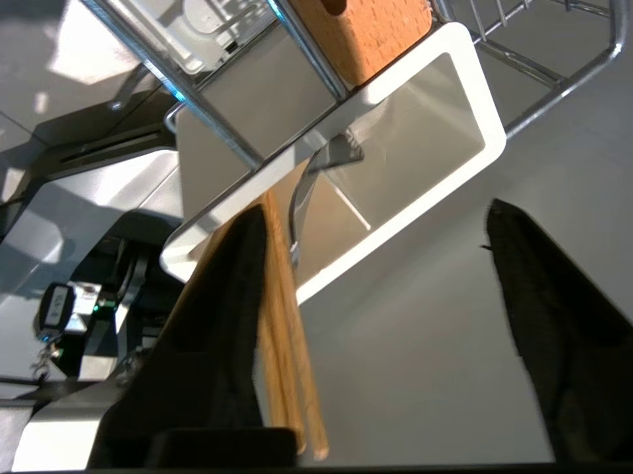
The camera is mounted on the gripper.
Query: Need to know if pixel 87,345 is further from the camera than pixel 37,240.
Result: yes
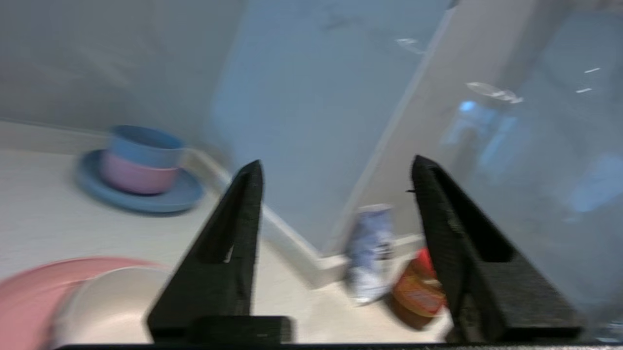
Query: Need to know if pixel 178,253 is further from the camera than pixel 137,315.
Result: yes
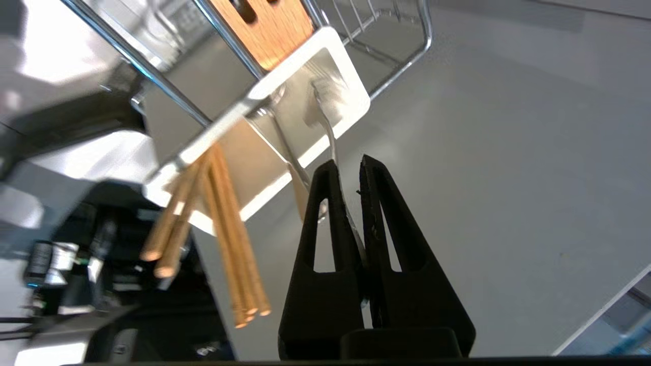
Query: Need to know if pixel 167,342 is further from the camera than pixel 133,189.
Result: no
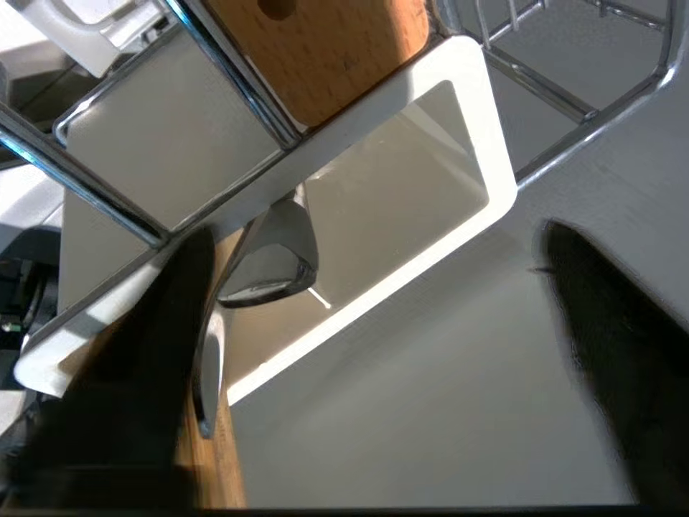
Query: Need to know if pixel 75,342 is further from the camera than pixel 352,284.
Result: no
